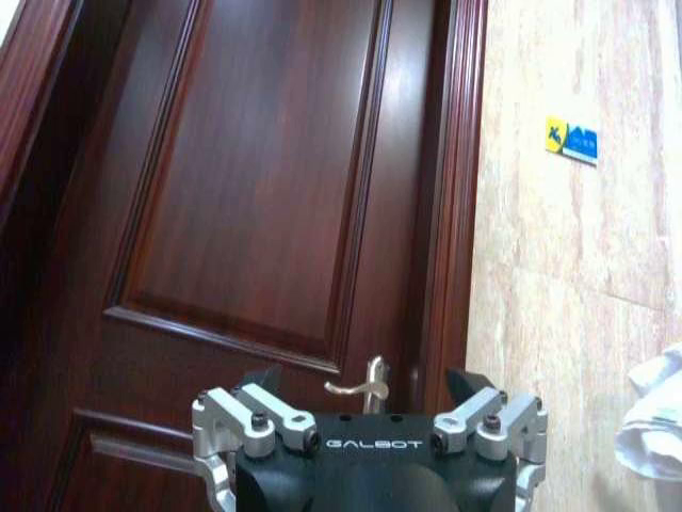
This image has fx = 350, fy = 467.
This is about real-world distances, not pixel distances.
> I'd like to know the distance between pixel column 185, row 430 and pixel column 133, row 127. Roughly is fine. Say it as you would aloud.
Four hundred fifty-one millimetres
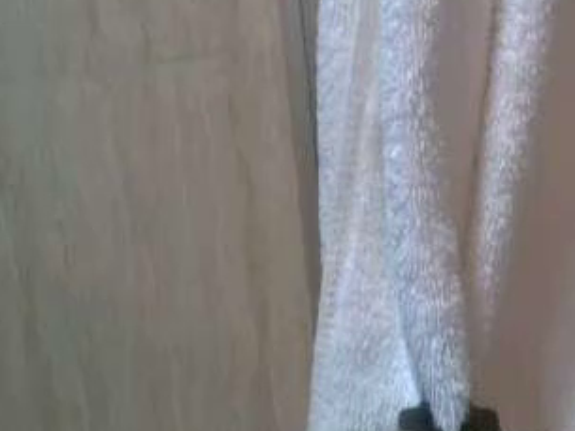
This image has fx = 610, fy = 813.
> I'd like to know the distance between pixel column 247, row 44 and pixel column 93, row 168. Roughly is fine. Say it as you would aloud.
Two hundred sixty-one millimetres
